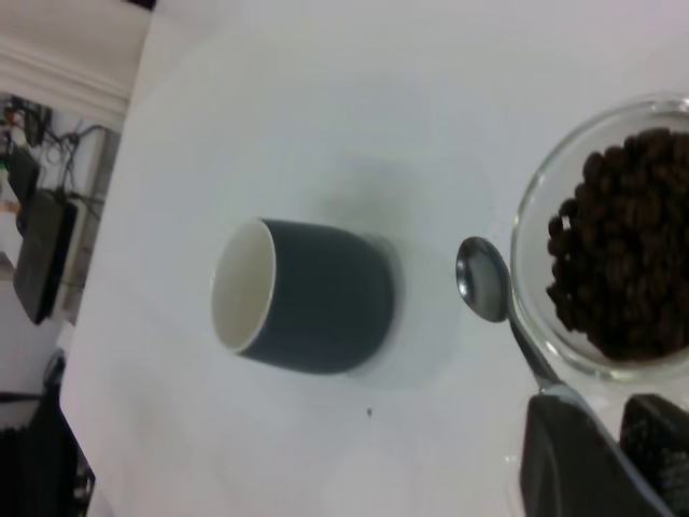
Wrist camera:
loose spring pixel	Not in frame
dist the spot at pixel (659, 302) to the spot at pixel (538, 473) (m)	0.117
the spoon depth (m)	0.197
